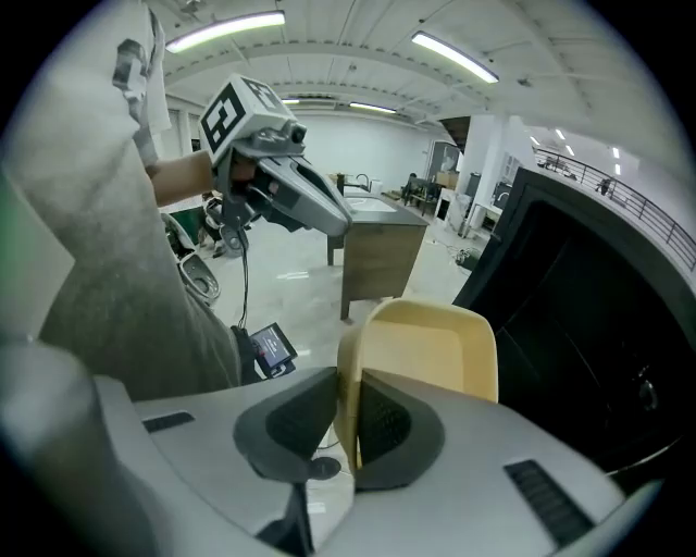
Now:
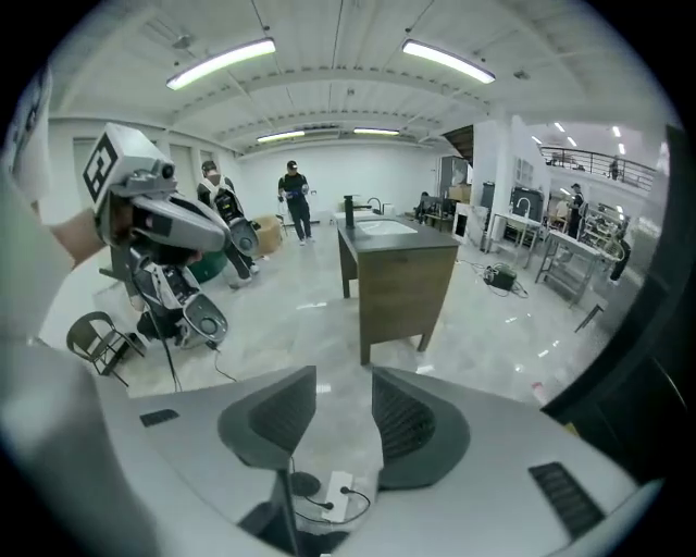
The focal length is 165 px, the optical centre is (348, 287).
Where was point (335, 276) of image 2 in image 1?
[321, 246]
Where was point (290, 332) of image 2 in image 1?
[280, 292]
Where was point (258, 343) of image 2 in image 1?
[250, 301]
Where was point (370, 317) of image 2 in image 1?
[352, 276]
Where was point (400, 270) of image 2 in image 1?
[379, 239]
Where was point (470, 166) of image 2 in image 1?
[461, 155]
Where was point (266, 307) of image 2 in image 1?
[256, 270]
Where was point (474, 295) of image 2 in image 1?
[445, 273]
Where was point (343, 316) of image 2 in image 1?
[328, 280]
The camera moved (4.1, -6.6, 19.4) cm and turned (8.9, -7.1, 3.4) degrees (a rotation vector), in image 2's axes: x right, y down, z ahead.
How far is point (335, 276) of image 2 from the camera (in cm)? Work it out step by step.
Same point in image 1: (321, 246)
Lens distortion: small
Without the rotation = (321, 246) rotated by (-8.9, 7.1, -3.4) degrees = (341, 274)
Disparity in x = 341 - 335 = 6 px, too small to triangulate
Depth ≈ 208.4 cm
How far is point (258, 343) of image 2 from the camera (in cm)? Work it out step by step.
Same point in image 1: (250, 301)
Lens distortion: too large to triangulate
Depth ≈ 122.2 cm
